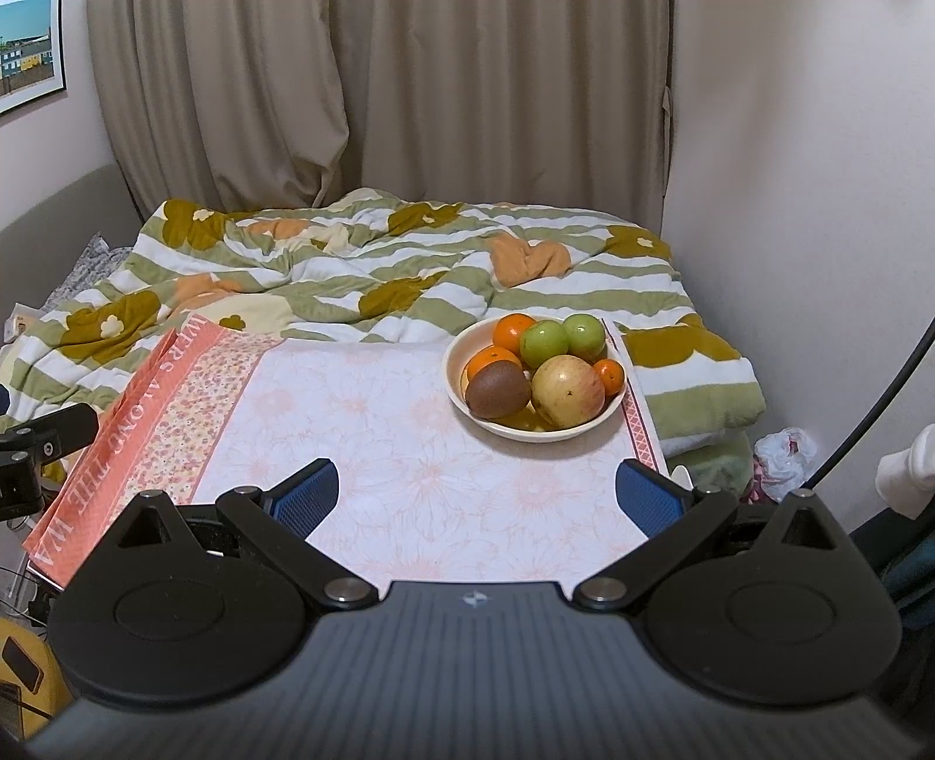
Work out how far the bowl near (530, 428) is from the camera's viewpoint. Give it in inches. 16.8
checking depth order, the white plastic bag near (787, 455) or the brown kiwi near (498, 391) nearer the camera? brown kiwi
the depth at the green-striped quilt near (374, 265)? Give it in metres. 1.115
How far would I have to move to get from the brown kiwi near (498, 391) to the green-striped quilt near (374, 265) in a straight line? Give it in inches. 32.0
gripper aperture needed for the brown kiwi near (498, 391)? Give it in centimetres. 6.0
